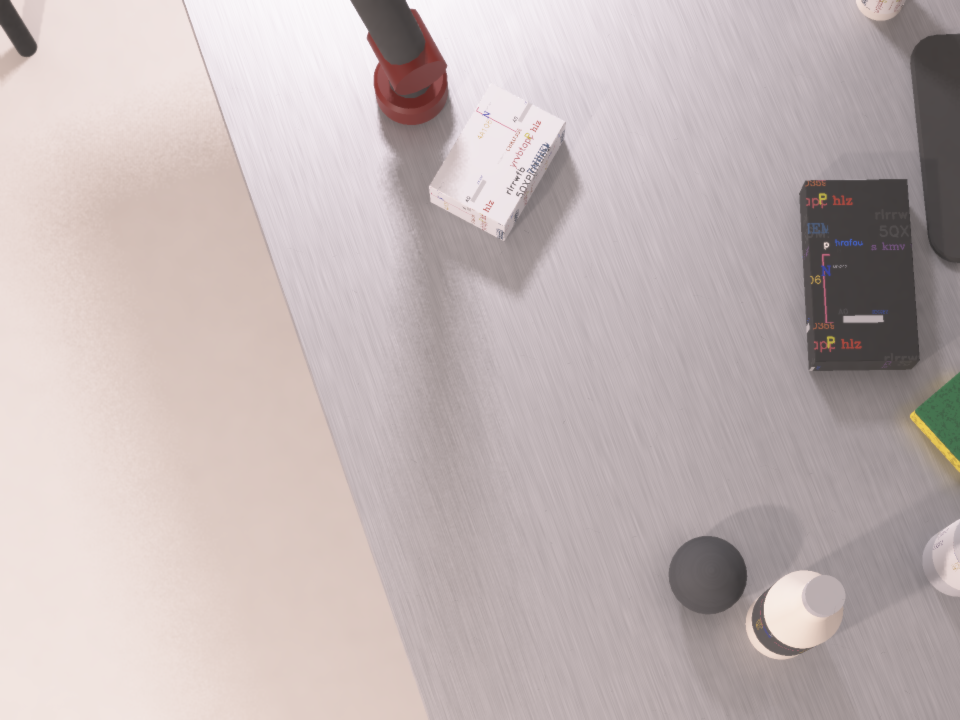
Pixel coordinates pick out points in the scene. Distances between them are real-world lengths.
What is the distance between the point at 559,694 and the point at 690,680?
4.47 inches

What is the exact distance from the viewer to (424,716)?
2.314 m

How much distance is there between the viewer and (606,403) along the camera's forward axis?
165.5cm

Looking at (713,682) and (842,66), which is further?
(842,66)

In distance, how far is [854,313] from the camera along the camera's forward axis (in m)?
1.634

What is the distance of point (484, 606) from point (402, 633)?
0.075 m

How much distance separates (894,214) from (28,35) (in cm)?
131.8

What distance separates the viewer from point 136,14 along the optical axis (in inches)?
100.05

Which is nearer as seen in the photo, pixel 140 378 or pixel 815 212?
pixel 815 212

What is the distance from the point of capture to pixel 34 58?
2.528 metres

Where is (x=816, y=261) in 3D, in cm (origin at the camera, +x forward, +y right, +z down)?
(164.5, 29.9, -8.7)

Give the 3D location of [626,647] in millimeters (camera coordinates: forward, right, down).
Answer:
(1604, 127, 249)

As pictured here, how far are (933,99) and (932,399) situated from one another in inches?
11.35

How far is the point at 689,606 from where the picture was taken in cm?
157.1

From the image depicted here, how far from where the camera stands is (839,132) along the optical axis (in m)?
1.712

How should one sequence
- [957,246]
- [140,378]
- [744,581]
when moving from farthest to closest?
[140,378] → [957,246] → [744,581]

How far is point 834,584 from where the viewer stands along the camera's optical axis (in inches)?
54.50
